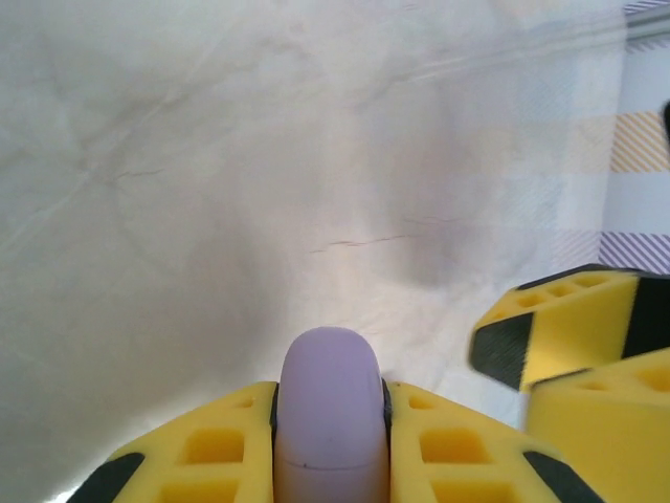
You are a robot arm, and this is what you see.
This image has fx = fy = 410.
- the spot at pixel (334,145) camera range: 5 in
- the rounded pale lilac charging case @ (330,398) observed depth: 3 in
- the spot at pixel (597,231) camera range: 21 in
